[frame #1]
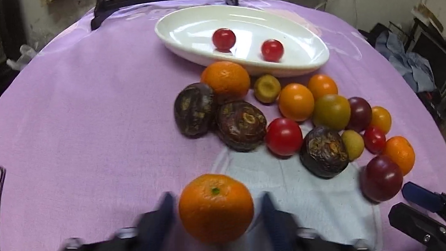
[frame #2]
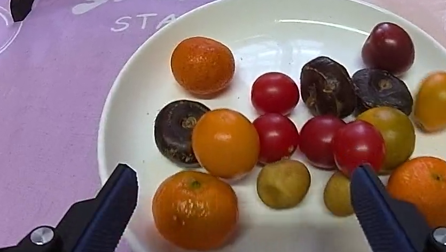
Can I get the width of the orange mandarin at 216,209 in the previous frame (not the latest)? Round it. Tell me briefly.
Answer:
Probably around 4 cm.
